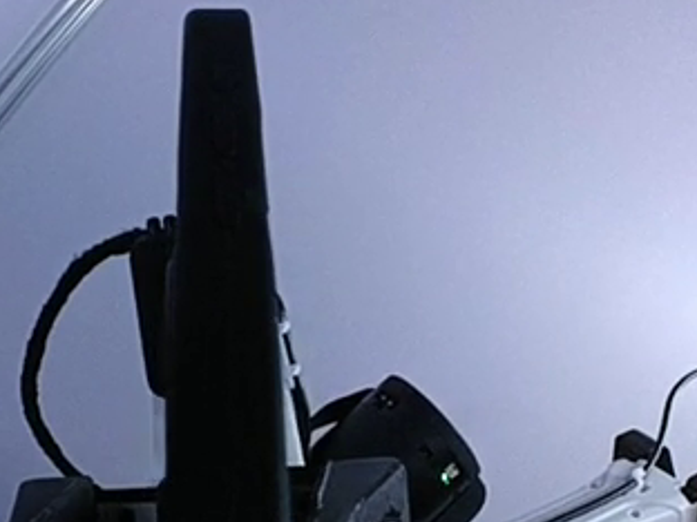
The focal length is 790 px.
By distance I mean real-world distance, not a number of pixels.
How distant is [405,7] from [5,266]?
50.5 centimetres

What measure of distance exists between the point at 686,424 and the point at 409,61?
455 mm

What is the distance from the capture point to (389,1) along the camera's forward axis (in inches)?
32.31

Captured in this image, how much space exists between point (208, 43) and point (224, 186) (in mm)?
37

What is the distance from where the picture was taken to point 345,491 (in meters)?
0.192

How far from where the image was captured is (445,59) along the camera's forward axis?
805mm

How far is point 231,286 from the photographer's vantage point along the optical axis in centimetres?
8.9

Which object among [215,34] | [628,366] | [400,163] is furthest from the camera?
[400,163]

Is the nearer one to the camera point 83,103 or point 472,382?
point 472,382

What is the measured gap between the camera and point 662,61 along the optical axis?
0.798 m

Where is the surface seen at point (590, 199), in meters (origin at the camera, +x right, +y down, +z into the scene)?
(0.243, -0.065, 0.770)

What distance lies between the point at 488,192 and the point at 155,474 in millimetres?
425

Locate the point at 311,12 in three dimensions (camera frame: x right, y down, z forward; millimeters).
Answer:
(-33, -267, 821)

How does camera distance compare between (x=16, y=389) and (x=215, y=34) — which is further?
(x=16, y=389)

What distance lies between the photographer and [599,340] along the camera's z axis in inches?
29.17

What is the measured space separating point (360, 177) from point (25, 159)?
0.359 m

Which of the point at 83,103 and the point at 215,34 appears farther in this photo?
the point at 83,103

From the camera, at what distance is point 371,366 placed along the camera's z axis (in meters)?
0.743

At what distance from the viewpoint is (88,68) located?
820 millimetres

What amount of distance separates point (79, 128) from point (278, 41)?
0.757 feet

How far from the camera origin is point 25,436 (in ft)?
2.424

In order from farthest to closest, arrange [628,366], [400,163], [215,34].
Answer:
[400,163] → [628,366] → [215,34]

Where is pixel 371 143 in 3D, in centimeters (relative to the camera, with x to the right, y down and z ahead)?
(2.5, -11.7, 78.8)
